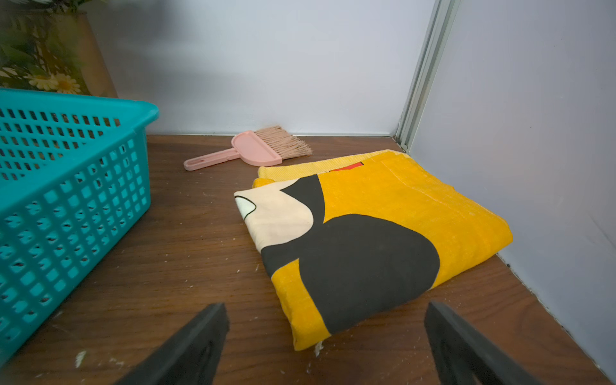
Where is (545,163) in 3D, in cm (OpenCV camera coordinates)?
(27.2, -3.2, 24.9)

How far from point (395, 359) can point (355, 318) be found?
0.05 m

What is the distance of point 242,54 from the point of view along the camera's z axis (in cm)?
38.6

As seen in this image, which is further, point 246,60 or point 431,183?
point 246,60

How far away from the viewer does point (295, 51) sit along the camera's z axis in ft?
1.31

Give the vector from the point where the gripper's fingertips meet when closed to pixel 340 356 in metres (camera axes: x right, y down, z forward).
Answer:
(0.022, 0.067, 0.071)

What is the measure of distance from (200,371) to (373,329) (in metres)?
0.14

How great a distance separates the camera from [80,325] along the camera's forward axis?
170 millimetres

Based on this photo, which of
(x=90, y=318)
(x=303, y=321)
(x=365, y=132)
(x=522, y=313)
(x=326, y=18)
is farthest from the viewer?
(x=365, y=132)

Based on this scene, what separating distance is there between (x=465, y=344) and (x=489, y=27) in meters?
0.43

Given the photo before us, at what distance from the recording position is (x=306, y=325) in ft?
0.50

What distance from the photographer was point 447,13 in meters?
0.39

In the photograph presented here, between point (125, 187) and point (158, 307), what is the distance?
0.366 ft

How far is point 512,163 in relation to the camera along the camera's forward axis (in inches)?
11.24

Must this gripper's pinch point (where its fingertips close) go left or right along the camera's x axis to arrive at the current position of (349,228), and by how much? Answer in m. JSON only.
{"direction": "right", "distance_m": 0.041}

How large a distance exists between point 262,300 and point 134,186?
0.17 meters

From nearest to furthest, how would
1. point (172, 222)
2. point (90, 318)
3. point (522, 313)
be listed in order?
point (90, 318)
point (522, 313)
point (172, 222)

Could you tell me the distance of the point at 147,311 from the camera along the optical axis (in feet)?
0.59

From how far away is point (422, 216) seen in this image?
10.00 inches

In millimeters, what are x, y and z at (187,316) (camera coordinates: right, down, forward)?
(-104, 97, 181)

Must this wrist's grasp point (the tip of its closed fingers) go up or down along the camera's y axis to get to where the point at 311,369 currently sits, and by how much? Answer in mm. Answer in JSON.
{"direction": "down", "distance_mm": 70}

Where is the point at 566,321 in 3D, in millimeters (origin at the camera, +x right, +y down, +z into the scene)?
(269, 127, 226)

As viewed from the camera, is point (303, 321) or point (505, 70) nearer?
point (303, 321)

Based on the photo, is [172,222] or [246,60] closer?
[172,222]

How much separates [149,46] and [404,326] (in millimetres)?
512

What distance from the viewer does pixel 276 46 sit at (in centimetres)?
38.9

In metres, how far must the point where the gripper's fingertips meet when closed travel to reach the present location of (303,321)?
0.07
